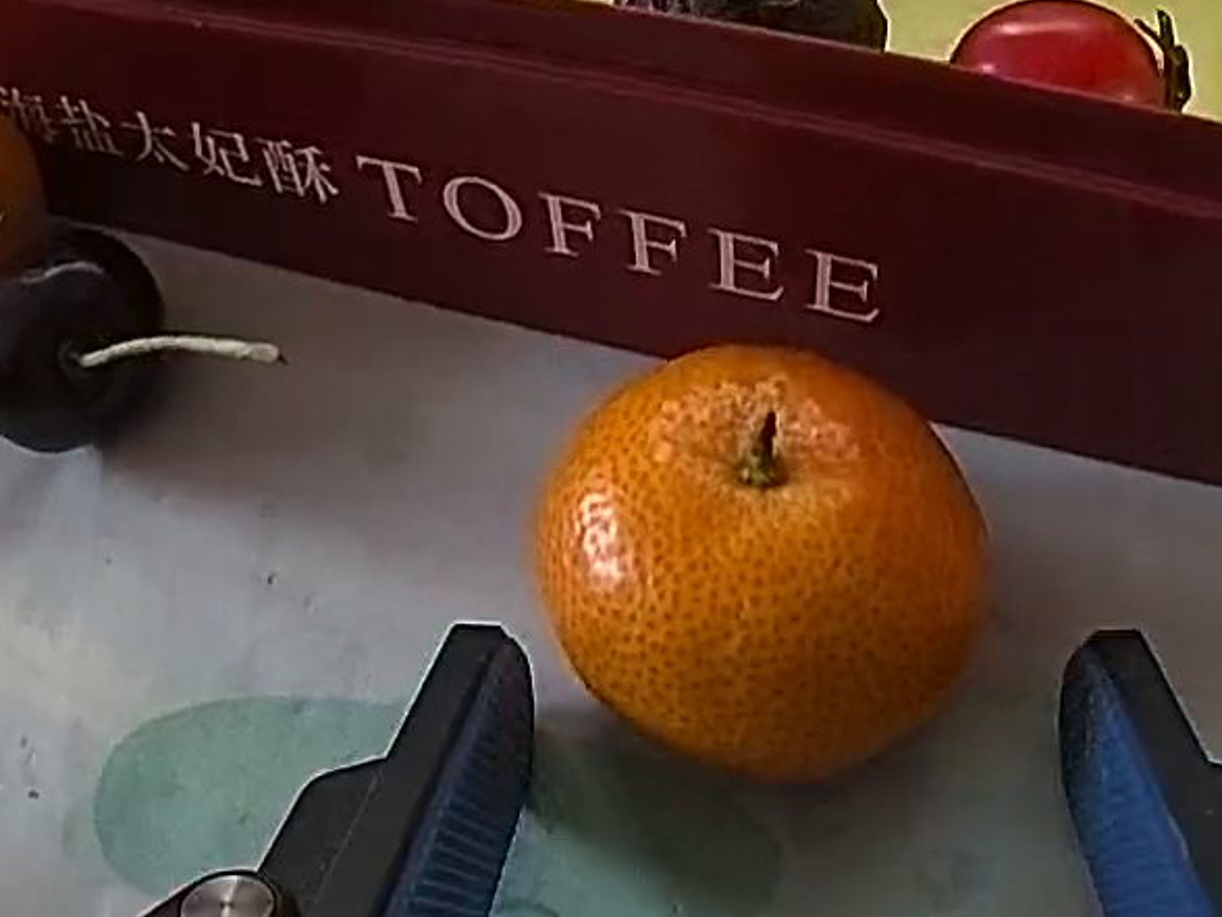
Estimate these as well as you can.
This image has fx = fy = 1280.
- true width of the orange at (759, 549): 4 cm.
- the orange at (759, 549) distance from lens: 10 cm.
